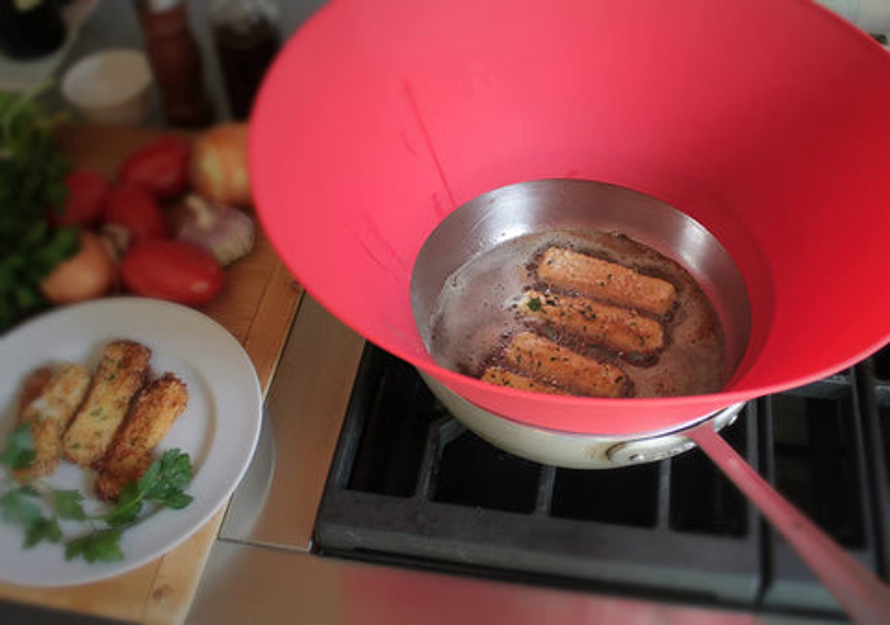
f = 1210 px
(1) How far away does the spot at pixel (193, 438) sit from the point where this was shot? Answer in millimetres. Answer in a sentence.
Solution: Relative to the camera, the spot at pixel (193, 438) sits at a depth of 788 mm.
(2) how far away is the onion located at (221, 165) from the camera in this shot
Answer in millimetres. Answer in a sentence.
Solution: The onion located at (221, 165) appears at a camera distance of 934 mm.
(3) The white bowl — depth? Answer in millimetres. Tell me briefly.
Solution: The depth of the white bowl is 1081 mm.
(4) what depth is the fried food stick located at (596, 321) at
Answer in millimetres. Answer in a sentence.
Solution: Looking through the camera, the fried food stick located at (596, 321) is about 835 mm away.
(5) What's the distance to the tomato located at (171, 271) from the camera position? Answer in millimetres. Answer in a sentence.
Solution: In camera coordinates, the tomato located at (171, 271) has a depth of 866 mm.
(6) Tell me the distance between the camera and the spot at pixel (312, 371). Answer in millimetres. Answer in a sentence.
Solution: From the lens, the spot at pixel (312, 371) is about 833 mm away.
